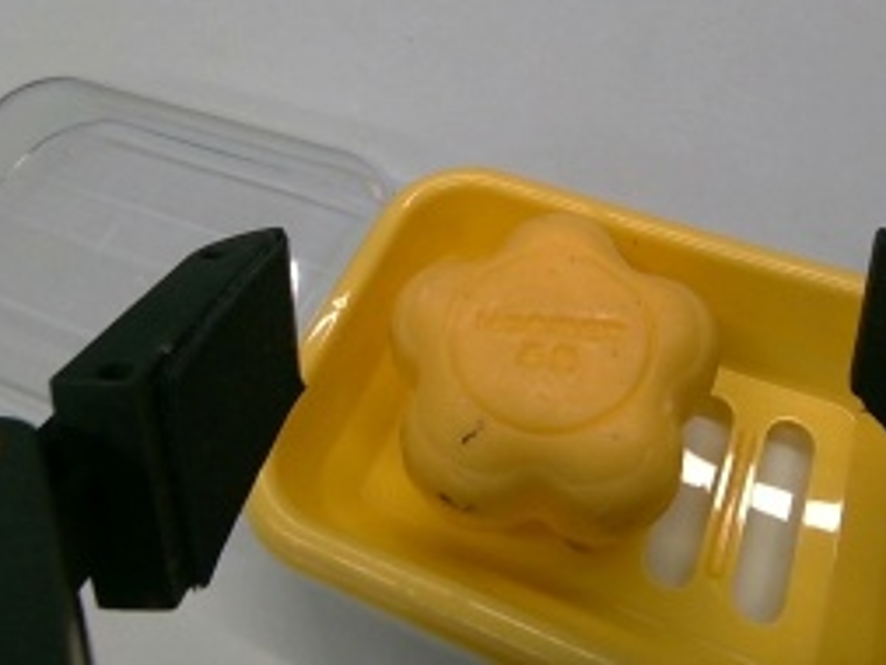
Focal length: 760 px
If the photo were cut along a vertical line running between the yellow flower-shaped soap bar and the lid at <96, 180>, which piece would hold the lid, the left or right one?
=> Left.
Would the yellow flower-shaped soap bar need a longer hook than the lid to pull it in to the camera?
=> No.
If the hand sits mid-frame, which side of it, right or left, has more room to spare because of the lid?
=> Right.
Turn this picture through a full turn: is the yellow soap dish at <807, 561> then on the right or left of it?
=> Right.
